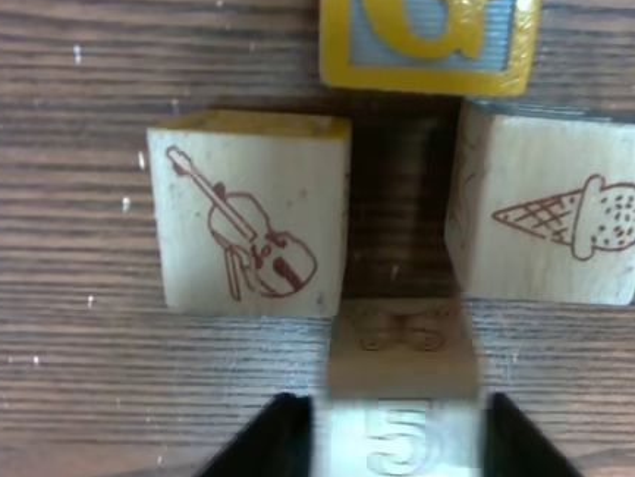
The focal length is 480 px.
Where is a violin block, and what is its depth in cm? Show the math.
Position in the image: (250, 212)
Edges: (154, 209), (346, 217)
Apparent span = √((346 − 154)² + (217 − 209)²) = 192 px
True span ≈ 3.0 cm
Depth = focal length × true span ÷ apparent span = 480 × 3.0 ÷ 192 = 7.5 cm
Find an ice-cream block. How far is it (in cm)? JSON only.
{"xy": [565, 207], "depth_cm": 7.5}
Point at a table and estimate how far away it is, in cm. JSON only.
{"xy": [28, 75], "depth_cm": 9.5}
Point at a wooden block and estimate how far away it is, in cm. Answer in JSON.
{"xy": [401, 347], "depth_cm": 9.7}
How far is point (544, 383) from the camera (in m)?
0.124
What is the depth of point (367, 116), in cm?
9.9
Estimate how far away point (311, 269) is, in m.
0.079
